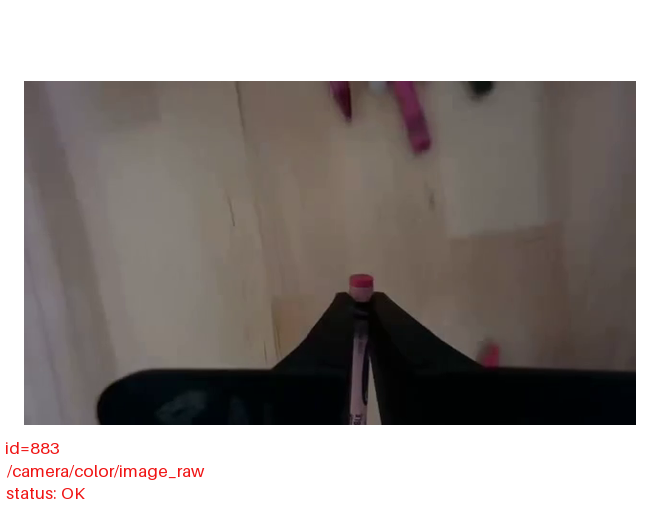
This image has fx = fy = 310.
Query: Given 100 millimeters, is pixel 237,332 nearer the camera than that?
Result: no
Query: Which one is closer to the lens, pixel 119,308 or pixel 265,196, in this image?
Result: When pixel 119,308 and pixel 265,196 are compared by distance to the camera, the closer is pixel 265,196.
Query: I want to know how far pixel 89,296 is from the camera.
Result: From the look of it, pixel 89,296 is 184 millimeters from the camera.
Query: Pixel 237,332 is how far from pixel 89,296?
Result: As the crow flies, pixel 89,296 to pixel 237,332 is 98 millimeters.
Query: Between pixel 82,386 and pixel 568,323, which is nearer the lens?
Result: Of pixel 568,323 and pixel 82,386, the lower depth value goes to pixel 568,323.
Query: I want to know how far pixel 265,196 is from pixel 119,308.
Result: Measured in 3D, the distance from pixel 265,196 to pixel 119,308 is 114 millimeters.
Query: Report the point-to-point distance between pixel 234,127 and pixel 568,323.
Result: The vector from pixel 234,127 to pixel 568,323 has a length of 178 millimeters.
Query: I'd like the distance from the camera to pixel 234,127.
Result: The estimated depth of pixel 234,127 from the camera is 152 millimeters.
